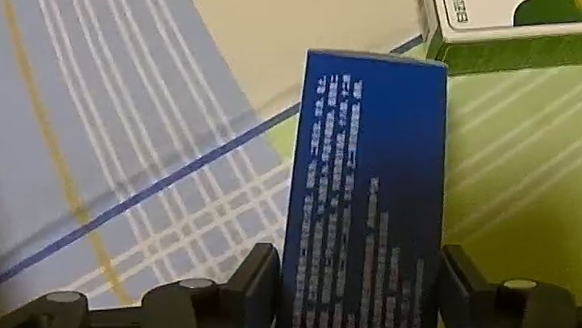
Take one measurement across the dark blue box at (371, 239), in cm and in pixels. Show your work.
Actual span ≈ 3.7 cm
Endpoints: (285, 233), (440, 245)
Span in the image = √((440 − 285)² + (245 − 233)²) = 155 px
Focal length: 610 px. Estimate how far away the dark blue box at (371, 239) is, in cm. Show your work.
Distance from the camera = focal length × actual span ÷ span in the image = 610 × 3.7 ÷ 155 = 14.6 cm
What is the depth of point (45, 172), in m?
0.212
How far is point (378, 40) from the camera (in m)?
0.240
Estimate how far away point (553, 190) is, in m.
0.222
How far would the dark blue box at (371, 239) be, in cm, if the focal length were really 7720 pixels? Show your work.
Distance from the camera = focal length × actual span ÷ span in the image = 7720 × 3.7 ÷ 155 = 184.3 cm
